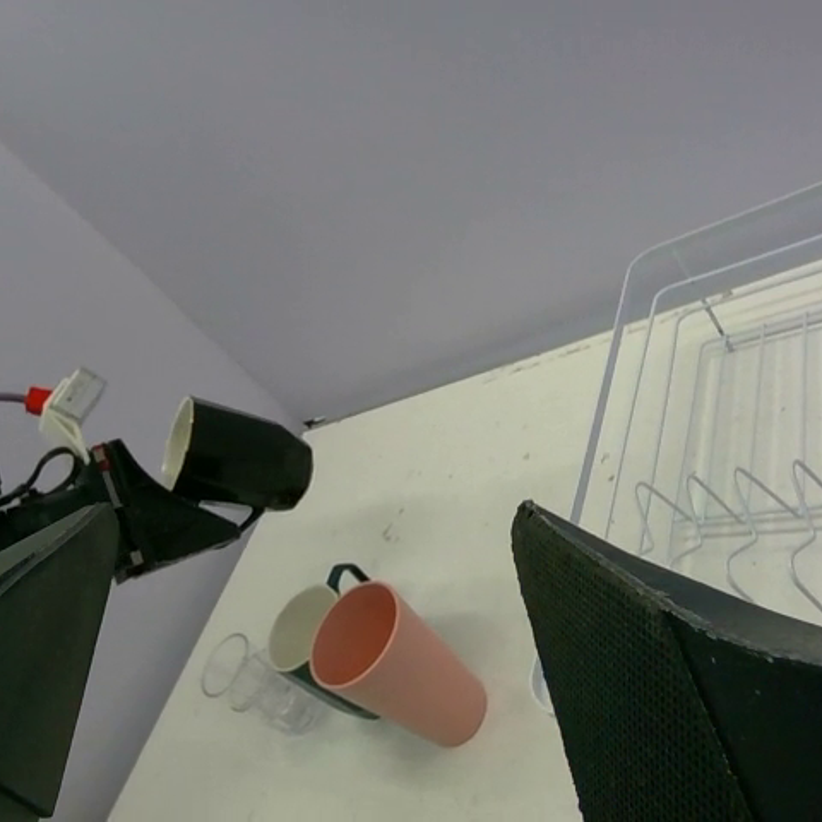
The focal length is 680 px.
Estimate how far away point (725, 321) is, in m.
0.61
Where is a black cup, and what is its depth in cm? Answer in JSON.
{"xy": [226, 454], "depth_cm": 51.6}
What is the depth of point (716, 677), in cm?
7.8
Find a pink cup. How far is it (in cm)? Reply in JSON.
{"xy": [372, 629], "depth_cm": 53.9}
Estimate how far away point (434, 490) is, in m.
0.76
